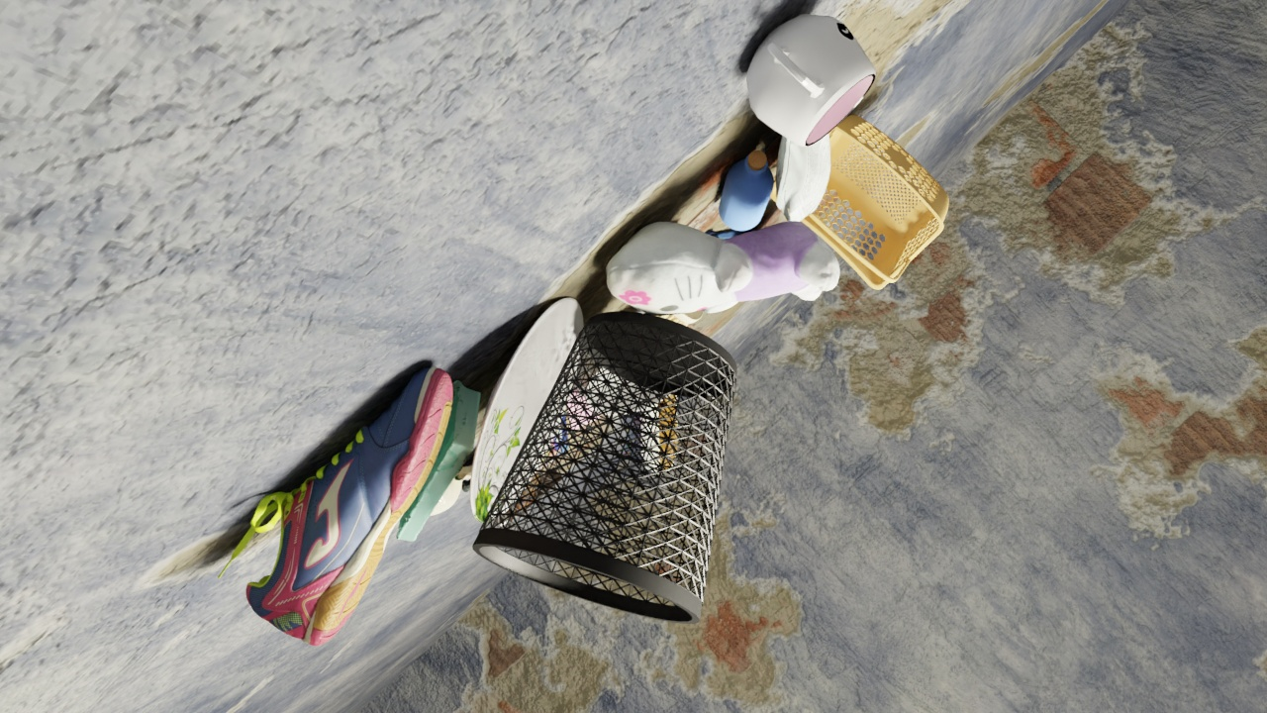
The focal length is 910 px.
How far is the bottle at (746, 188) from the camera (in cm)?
91.1
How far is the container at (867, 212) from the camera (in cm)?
107.4
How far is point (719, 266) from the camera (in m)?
0.81
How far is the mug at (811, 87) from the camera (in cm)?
67.2
